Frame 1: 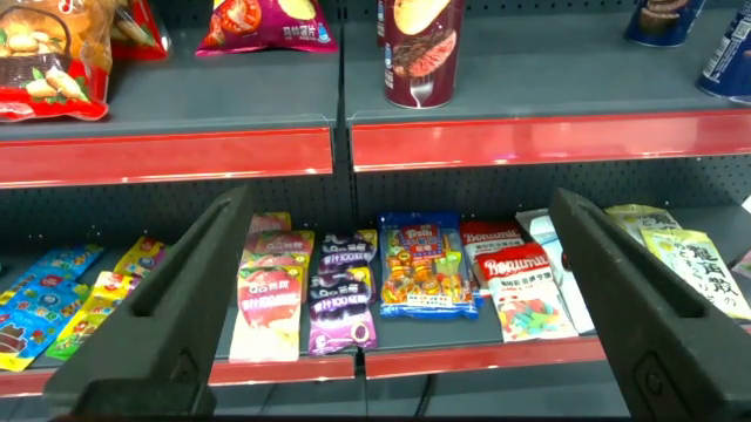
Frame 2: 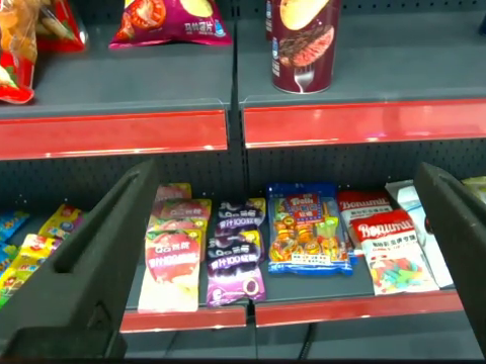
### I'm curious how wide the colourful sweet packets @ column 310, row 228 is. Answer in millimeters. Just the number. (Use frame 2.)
154

